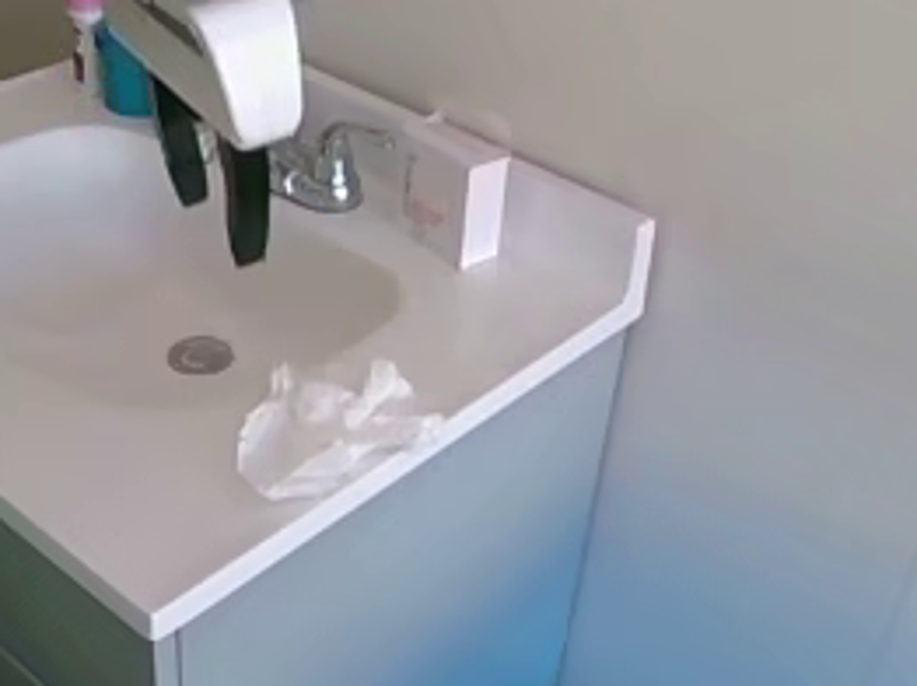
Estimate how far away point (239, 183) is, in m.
0.744
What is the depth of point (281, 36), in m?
0.669
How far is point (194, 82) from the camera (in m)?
0.712
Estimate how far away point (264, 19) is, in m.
0.663
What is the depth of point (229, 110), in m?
0.673
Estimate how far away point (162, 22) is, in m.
0.728
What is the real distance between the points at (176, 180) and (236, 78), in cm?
18.0
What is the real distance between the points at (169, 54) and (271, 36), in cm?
8.9
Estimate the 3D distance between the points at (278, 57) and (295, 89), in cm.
1.9
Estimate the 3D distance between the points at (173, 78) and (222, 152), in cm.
5.0
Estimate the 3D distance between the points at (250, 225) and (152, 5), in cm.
13.0
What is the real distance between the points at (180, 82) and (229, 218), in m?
0.079
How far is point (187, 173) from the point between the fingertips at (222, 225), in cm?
4.5
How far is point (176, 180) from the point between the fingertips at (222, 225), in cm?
4.5
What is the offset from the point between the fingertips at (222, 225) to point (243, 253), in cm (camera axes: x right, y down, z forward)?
1.5, 2.0, -4.1
